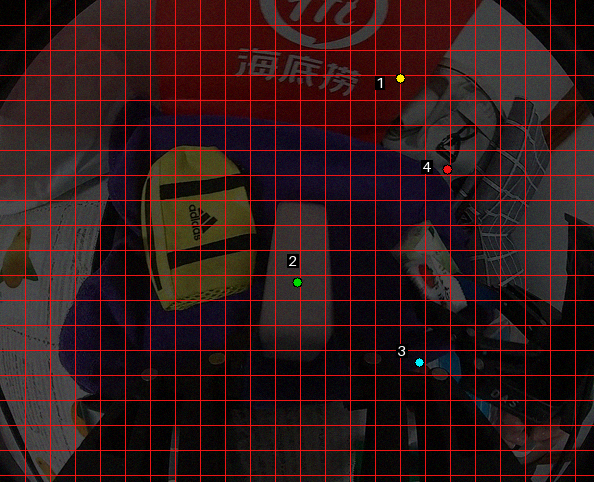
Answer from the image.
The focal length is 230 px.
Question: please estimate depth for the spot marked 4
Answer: 9.0 inches

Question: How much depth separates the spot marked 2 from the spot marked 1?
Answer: 1.2 inches

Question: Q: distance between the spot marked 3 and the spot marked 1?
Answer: 9.1 inches

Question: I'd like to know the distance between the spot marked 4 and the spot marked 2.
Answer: 10.4 inches

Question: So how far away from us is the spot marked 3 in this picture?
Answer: 5.5 inches

